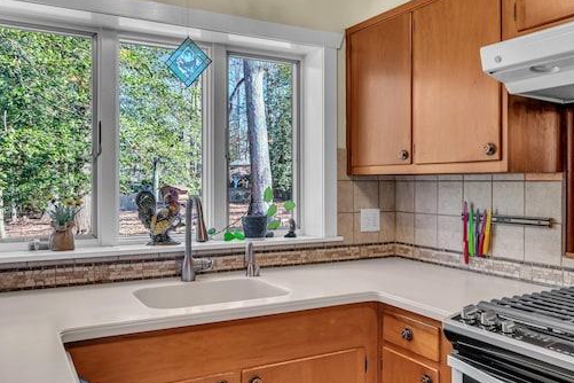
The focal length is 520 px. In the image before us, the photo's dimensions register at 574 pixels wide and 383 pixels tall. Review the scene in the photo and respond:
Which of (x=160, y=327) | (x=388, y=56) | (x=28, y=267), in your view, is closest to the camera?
(x=160, y=327)

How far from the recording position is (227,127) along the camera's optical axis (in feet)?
8.57

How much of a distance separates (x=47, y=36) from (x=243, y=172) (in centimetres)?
107

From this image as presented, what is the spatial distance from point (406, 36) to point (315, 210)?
97 cm

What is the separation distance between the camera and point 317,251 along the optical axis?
8.65 feet

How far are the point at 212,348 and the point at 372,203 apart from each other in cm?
137

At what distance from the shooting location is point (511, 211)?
2181mm

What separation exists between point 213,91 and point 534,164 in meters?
1.49

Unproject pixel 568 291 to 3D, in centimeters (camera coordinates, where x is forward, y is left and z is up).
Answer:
(179, -98, -35)

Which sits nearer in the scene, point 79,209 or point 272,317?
point 272,317

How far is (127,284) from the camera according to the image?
2140mm

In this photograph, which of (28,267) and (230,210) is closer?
(28,267)

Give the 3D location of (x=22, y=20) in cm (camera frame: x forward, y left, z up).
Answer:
(217, 109, 71)

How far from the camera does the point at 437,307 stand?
5.68 ft

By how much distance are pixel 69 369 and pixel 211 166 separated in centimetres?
147

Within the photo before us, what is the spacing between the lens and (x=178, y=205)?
94.1 inches

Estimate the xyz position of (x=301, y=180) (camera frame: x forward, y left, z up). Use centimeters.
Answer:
(280, -8, 6)

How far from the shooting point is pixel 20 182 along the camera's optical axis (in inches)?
86.5

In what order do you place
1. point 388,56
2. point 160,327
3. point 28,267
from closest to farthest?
point 160,327 → point 28,267 → point 388,56

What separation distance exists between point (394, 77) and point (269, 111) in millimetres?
703

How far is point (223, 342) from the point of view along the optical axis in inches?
68.4

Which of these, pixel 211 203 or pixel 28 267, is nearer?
pixel 28 267

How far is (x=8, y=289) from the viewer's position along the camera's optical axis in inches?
79.0
